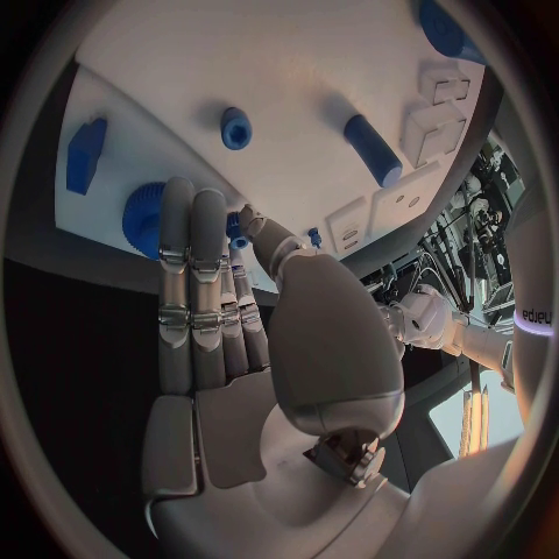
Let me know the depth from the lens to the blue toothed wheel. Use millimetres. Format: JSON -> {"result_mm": 80}
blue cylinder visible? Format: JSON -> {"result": true}
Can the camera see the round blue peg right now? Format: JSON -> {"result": true}
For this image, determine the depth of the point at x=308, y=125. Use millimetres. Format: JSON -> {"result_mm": 70}
